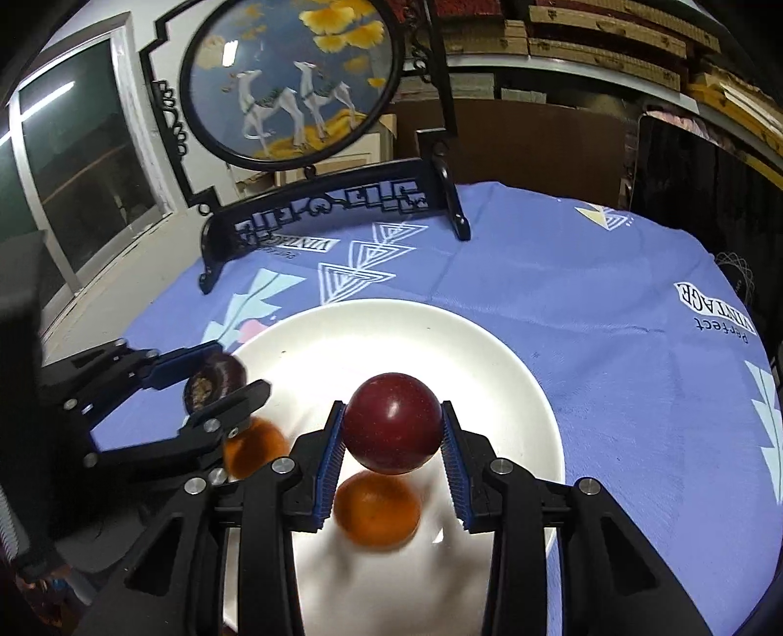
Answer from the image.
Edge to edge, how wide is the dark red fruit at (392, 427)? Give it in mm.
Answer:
35 mm
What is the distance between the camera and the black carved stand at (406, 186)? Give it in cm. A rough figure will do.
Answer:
39 cm
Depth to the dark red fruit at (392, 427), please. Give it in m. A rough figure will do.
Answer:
0.09 m
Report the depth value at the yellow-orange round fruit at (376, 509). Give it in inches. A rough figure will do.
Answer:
5 in
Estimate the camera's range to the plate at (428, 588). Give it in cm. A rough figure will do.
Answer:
12 cm
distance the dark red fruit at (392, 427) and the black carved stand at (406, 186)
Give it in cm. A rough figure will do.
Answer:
38 cm
